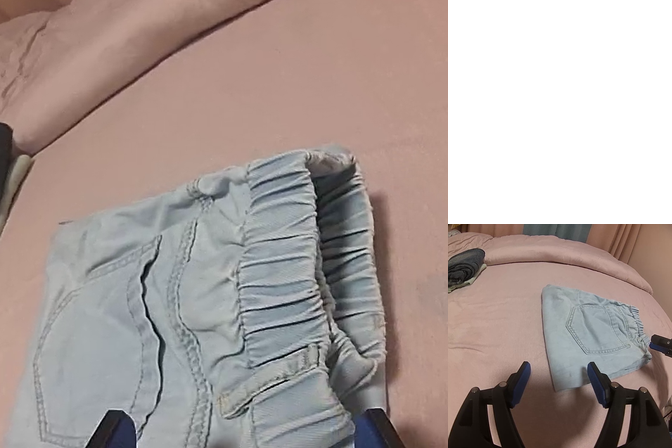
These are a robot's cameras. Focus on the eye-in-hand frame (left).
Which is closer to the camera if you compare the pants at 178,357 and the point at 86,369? The pants at 178,357
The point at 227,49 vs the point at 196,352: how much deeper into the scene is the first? 27.6 centimetres
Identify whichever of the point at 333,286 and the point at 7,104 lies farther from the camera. The point at 7,104
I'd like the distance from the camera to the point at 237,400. 13.4 centimetres
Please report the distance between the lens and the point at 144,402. 16.8 centimetres
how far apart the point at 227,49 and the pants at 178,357 36.1 centimetres
